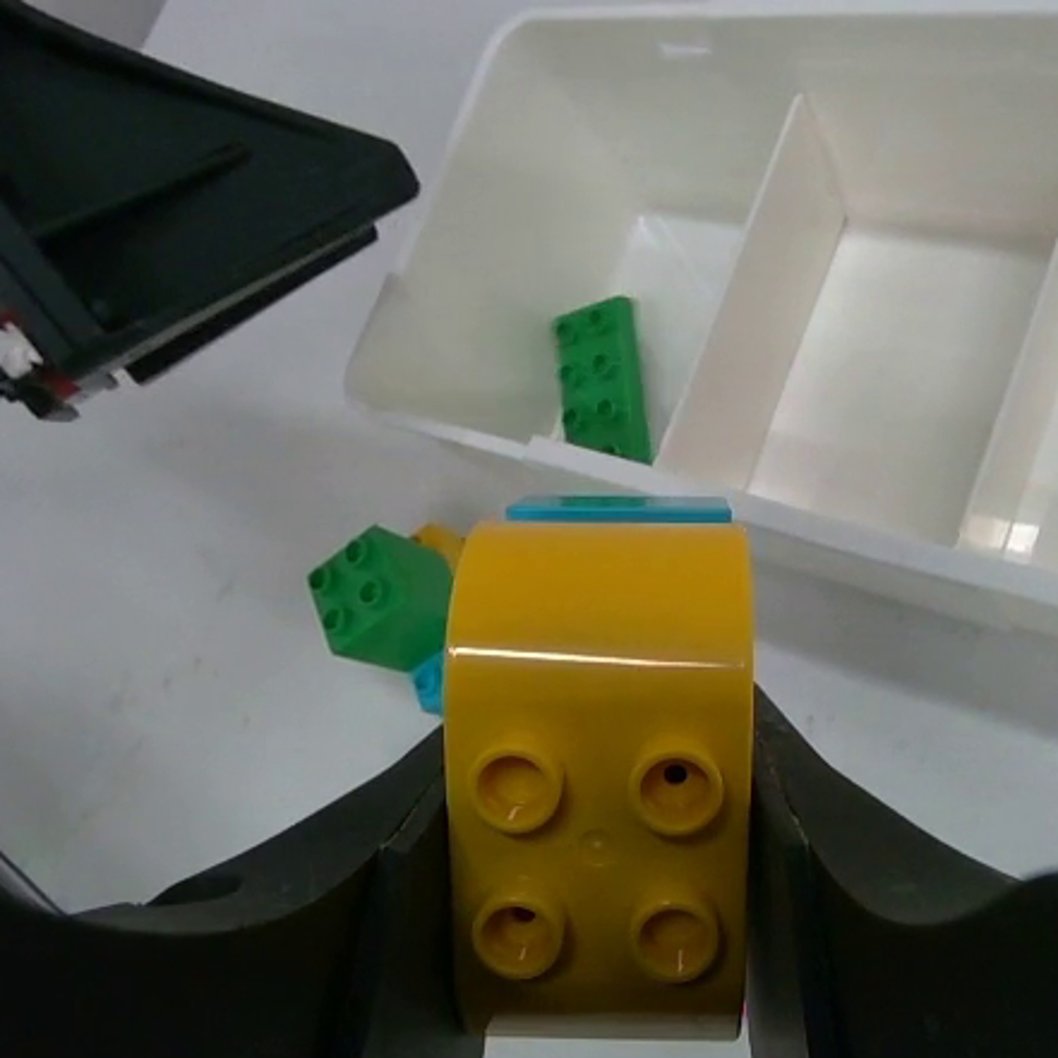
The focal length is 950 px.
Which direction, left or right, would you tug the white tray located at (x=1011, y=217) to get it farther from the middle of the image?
Right.
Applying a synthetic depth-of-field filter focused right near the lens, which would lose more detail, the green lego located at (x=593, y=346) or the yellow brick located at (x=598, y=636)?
The green lego.
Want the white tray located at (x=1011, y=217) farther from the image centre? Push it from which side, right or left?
Left.
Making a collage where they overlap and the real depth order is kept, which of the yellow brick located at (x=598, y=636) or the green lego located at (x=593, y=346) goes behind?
The green lego.
